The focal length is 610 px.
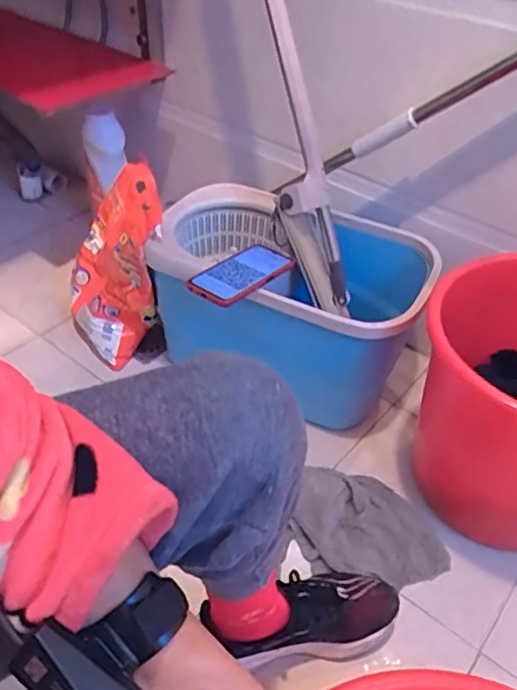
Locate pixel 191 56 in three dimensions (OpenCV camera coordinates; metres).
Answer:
(-0.135, -0.583, 1.255)

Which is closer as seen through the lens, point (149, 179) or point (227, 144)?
point (149, 179)

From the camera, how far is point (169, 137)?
1.39 metres

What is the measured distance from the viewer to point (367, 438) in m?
1.06

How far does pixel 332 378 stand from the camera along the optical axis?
0.93m

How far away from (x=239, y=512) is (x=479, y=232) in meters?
0.80

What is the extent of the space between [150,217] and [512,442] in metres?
0.66

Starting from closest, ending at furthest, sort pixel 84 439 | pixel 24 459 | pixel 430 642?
1. pixel 24 459
2. pixel 84 439
3. pixel 430 642

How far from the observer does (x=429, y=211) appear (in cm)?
108.6

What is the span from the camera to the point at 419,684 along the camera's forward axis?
596mm

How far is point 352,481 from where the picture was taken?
924mm

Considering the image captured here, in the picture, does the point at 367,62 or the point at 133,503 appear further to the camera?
the point at 367,62

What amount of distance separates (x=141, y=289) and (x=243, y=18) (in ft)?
1.66

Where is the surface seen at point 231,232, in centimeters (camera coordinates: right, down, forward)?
(-5.1, -21.4, 116.7)

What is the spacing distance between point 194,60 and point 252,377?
3.437 ft

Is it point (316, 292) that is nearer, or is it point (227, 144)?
point (316, 292)

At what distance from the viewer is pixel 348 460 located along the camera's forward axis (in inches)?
40.40

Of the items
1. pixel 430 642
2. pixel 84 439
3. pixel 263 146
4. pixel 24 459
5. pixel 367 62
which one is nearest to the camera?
pixel 24 459

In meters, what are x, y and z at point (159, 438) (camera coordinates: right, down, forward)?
(-0.062, 0.059, 0.382)

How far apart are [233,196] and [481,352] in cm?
52.4

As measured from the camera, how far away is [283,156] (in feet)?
3.96

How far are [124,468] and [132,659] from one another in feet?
0.36

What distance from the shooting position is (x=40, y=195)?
1628 mm
